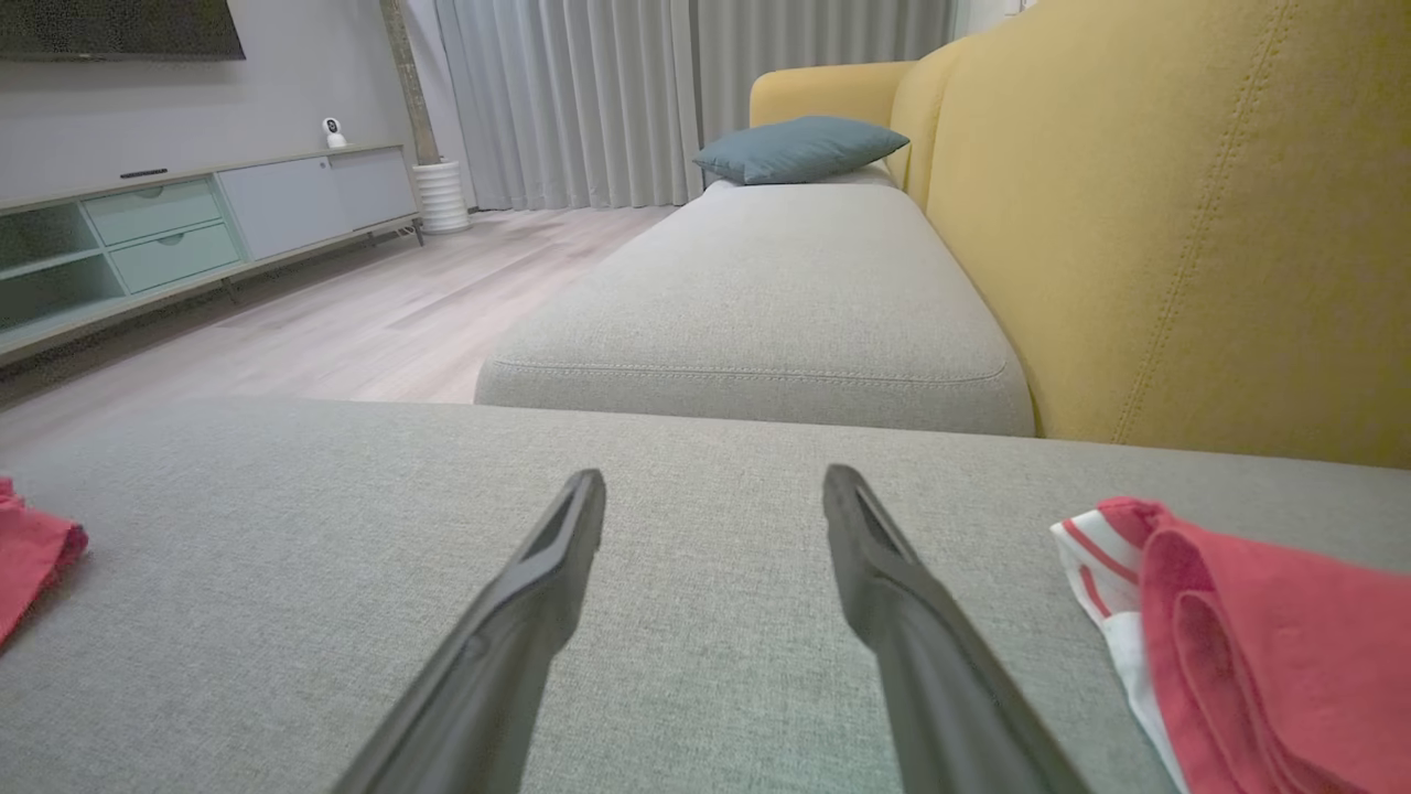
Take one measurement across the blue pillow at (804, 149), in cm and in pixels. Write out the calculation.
Physical size ≈ 52.7 cm
Edge pixels: (707, 170), (892, 131)
Size in pixels = √((892 − 707)² + (170 − 131)²) = 189 px
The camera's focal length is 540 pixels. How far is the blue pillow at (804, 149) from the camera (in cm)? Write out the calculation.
Depth = focal length × physical size ÷ size in pixels = 540 × 52.7 ÷ 189 = 150.6 cm
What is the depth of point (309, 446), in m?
0.337
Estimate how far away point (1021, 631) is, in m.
0.179
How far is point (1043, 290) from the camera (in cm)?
50.7
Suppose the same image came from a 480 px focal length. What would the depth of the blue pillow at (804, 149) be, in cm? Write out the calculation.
Depth = focal length × physical size ÷ size in pixels = 480 × 52.7 ÷ 189 = 133.8 cm
